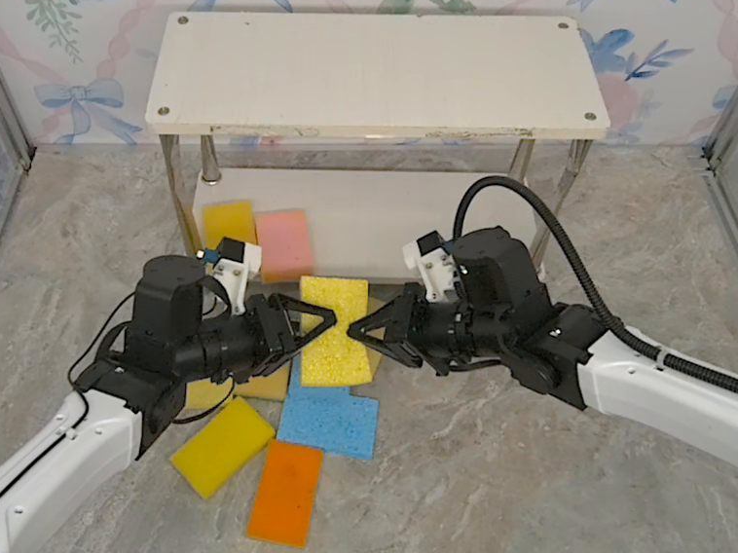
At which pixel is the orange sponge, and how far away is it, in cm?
(283, 509), 85.5 cm
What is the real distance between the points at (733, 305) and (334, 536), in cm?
65.7
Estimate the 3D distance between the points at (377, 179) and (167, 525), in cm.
55.5
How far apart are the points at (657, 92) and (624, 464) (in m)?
0.61
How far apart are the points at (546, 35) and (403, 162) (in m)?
0.39
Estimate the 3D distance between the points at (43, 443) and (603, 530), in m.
0.65
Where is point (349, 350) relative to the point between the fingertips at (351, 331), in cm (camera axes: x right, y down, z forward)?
-0.4, 1.9, -1.6
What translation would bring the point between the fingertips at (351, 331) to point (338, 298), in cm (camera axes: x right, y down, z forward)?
-1.5, -3.6, 1.1
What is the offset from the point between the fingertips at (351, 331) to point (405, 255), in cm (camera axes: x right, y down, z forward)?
5.9, -8.5, -0.3
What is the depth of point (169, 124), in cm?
77.6
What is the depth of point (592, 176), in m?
1.20
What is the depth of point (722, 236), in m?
1.13
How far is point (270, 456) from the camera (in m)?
0.90
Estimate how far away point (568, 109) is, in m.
0.79
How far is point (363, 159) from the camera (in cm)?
122.5
